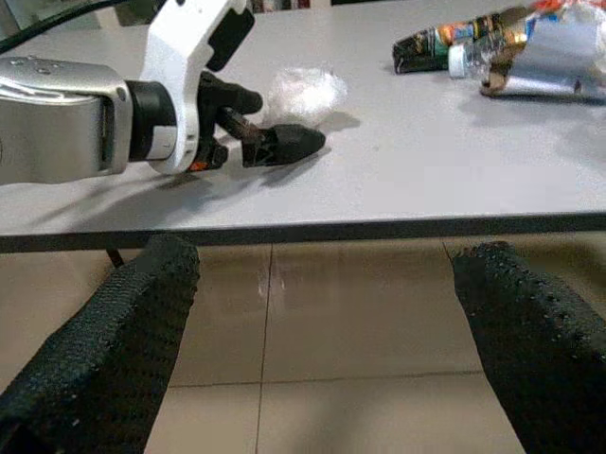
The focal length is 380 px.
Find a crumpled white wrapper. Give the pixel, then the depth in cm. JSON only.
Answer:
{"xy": [303, 93], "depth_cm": 29.4}

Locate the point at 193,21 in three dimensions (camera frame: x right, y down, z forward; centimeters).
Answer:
(-5.9, -11.0, 21.2)

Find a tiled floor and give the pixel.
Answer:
(323, 323)

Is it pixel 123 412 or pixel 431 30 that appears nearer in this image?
pixel 123 412

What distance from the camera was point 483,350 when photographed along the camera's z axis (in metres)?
0.087

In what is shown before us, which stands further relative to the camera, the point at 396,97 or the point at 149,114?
the point at 396,97

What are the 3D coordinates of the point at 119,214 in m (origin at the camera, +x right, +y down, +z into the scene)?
(-0.120, -0.005, 0.257)

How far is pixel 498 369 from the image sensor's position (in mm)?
81

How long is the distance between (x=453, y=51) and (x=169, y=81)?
0.955ft

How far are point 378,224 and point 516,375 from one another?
0.158 meters

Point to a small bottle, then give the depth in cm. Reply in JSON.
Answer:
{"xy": [478, 56], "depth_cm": 38.2}

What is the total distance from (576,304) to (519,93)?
325 millimetres

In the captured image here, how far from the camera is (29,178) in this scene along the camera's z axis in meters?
0.186

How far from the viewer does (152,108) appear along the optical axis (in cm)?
21.8

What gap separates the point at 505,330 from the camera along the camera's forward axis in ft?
0.256

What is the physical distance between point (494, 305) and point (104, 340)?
7.5cm

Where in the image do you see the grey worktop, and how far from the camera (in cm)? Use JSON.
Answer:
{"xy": [399, 181], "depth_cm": 26.1}

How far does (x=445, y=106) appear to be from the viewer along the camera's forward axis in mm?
347

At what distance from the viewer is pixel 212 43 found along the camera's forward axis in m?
0.227

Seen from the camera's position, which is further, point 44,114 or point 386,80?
point 386,80

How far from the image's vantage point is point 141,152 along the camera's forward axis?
0.227 metres
